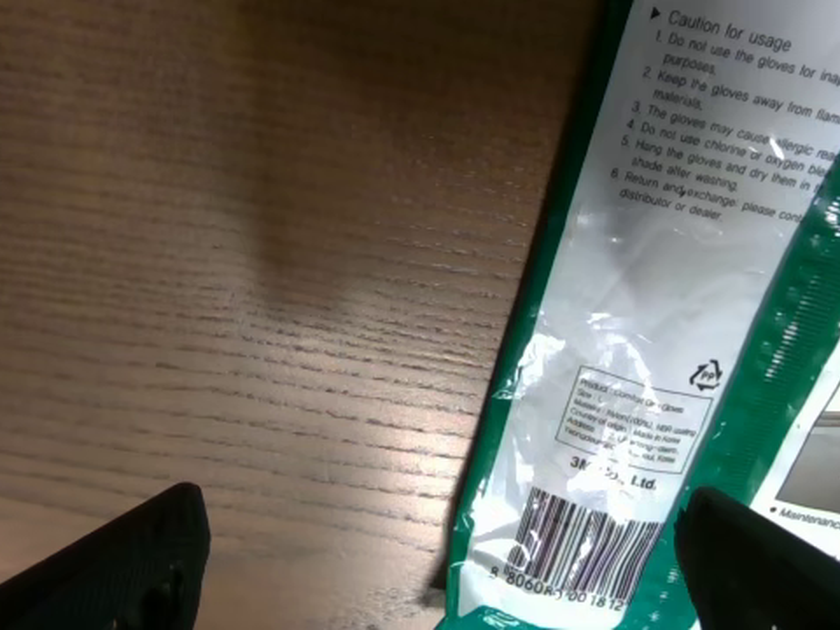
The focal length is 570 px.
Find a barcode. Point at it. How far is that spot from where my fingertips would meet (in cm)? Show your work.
Where the fingertips would meet: pixel (434, 517), depth ≈ 9.5 cm
Barcode: pixel (581, 552), depth ≈ 15.2 cm
Forward = object depth − fingertip depth = 15.2 − 9.5 = 5.7 cm
Right of the fingertips ≈ 3.9 cm
Down from the fingertips ≈ 3.0 cm
Straight-line distance = √(forward² + right² + down²) = √(5.7² + 3.9² + 3.0²) = 7.5 cm
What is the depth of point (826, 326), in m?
0.130
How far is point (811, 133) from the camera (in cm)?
11.8
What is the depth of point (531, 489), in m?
0.149
